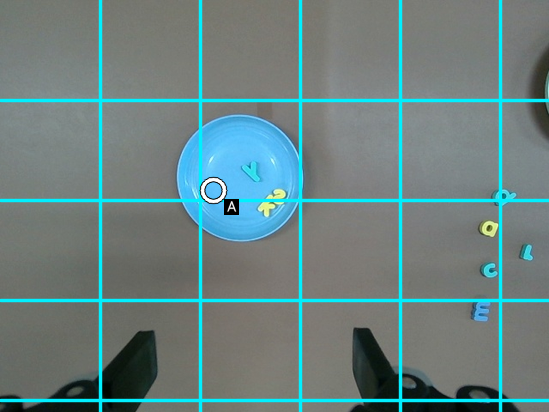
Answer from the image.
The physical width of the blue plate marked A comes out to 19.9 cm.
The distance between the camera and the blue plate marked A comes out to 54.4 cm.
